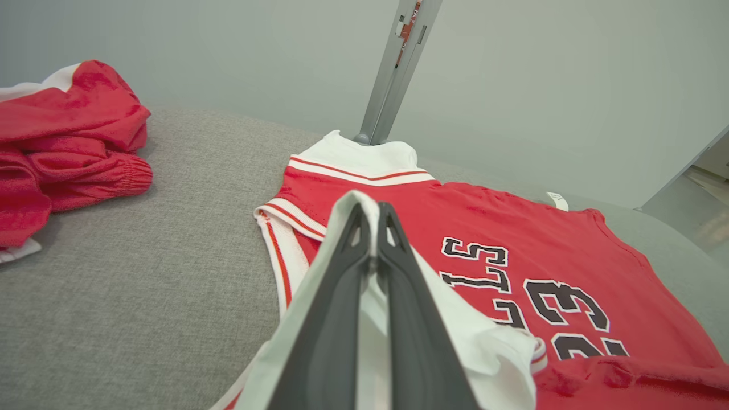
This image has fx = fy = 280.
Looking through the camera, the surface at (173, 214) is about 191 mm away.
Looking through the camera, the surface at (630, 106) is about 665 mm away.
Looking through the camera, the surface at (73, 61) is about 540 mm away.
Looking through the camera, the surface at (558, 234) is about 315 mm away.
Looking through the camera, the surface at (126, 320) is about 136 mm away.
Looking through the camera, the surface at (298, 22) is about 529 mm away.
